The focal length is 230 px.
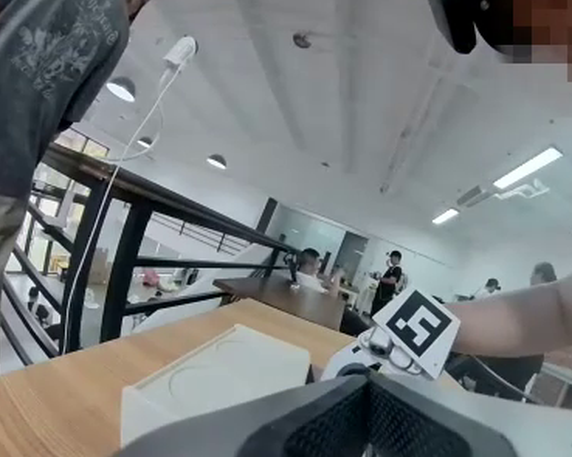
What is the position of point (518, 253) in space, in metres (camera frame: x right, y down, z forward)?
(4.205, 0.362, 2.896)

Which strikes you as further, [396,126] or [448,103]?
[396,126]

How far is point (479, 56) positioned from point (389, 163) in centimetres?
291.9

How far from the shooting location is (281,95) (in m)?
4.37

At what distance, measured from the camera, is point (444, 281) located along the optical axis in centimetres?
446.8

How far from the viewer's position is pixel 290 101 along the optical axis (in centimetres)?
447.9

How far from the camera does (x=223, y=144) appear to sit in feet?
21.43

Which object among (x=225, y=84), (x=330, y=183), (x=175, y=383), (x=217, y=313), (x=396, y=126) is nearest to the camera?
(x=175, y=383)

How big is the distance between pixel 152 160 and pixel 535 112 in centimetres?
859.5

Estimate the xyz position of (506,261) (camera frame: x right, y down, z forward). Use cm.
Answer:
(419.7, 55.3, 317.8)

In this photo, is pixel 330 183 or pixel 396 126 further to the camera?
pixel 330 183

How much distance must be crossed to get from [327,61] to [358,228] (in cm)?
349.6

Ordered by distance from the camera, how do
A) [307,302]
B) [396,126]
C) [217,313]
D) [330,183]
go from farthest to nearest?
1. [330,183]
2. [396,126]
3. [307,302]
4. [217,313]

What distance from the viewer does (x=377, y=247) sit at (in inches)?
200.27

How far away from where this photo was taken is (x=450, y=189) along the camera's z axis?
4.01 m

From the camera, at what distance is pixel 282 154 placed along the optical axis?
6.08 metres

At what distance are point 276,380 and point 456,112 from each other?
141.23 inches

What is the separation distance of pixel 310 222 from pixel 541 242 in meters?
4.93

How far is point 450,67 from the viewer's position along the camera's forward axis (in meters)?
1.87

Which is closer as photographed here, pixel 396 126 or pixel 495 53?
pixel 495 53

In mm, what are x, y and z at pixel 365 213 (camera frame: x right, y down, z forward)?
(1828, -393, 5289)

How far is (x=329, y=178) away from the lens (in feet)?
18.56

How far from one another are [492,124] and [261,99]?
4274mm
